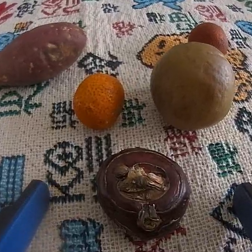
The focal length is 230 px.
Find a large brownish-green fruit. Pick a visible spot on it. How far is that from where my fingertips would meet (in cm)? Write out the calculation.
Where the fingertips would meet: pixel (139, 178), depth: about 13.1 cm
Large brownish-green fruit: pixel (192, 85), depth: about 10.9 cm
Forward = object depth - fingertip depth = 10.9 - 13.1 = -2.2 cm
Right of the fingertips: about 2.6 cm
Down from the fingertips: about -5.1 cm
Distance = sqrt(forward^2 + right^2 + down^2) = sqrt((-2.2)^2 + 2.6^2 + (-5.1)^2) = 6.1 cm
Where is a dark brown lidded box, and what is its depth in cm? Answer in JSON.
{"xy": [143, 193], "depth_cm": 9.3}
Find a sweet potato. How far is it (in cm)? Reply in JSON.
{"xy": [34, 54], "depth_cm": 13.4}
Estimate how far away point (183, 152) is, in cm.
12.8
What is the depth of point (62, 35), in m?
0.14
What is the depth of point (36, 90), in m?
0.16
